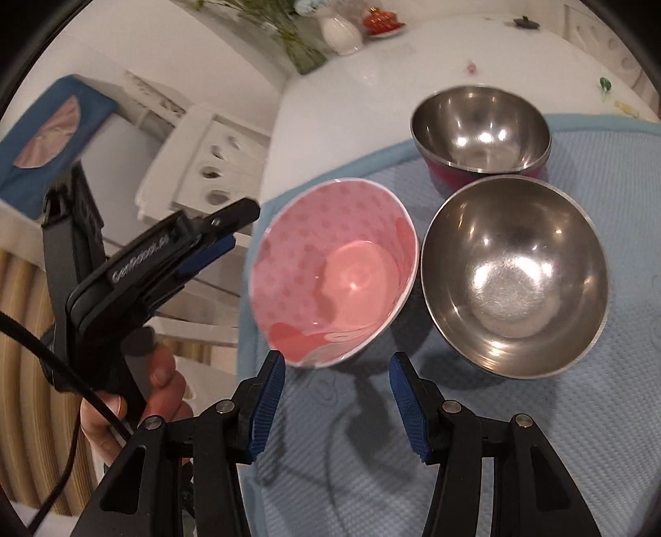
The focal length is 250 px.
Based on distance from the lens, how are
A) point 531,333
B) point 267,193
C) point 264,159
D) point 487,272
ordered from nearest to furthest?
point 531,333 < point 487,272 < point 267,193 < point 264,159

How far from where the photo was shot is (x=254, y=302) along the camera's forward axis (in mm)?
199

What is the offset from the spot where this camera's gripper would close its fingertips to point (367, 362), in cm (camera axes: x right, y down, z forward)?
(2.8, 2.1, 7.5)

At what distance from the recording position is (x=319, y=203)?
0.670 ft

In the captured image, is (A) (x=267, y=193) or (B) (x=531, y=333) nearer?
(B) (x=531, y=333)

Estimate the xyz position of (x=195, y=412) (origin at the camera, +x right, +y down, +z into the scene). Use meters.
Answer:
(-0.204, 0.179, 0.311)

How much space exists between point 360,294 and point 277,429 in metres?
0.159

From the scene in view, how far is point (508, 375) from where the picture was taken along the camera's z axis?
10.5cm

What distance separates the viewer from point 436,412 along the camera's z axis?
7.4 cm

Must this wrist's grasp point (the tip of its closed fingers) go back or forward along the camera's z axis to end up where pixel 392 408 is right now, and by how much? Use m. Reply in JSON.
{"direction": "forward", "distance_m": 0.053}

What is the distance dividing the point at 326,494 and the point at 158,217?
419 mm

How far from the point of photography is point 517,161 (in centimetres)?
15.4

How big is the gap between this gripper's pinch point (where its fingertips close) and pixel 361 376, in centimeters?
8.4

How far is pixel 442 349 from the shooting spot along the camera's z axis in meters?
0.177

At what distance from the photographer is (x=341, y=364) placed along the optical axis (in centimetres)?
21.6

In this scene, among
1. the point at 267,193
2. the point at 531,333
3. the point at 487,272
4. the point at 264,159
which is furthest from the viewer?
the point at 264,159

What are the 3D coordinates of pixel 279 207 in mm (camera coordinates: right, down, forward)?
(-70, -113, 320)

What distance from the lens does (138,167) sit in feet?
2.068

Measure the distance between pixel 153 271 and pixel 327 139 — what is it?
1.098ft

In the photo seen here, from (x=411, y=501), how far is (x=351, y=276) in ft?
0.664

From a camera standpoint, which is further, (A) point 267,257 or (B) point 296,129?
(B) point 296,129

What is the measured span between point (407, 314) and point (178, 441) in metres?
0.179

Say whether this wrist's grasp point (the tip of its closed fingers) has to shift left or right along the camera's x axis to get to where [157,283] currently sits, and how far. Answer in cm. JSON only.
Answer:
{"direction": "left", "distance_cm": 9.0}

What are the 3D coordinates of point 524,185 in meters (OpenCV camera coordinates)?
(0.123, -0.069, 0.119)

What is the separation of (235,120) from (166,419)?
625 millimetres

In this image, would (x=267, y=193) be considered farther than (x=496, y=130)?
Yes

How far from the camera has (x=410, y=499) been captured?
14.8cm
